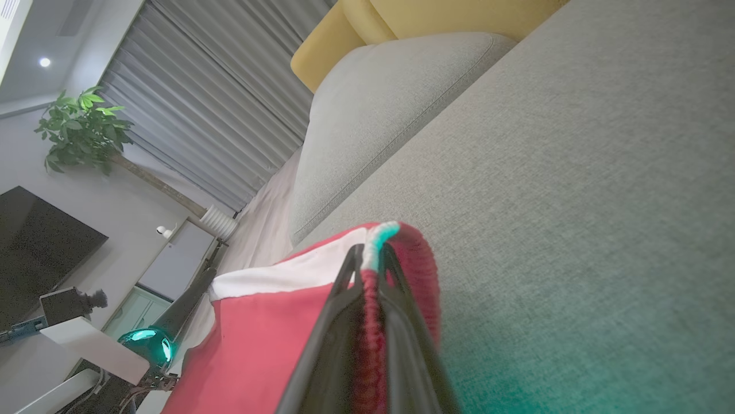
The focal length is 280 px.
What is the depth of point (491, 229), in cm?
15.1
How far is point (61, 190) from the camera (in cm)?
231.2
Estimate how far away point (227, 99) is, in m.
3.219
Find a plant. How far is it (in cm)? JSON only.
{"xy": [81, 132], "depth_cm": 238.8}
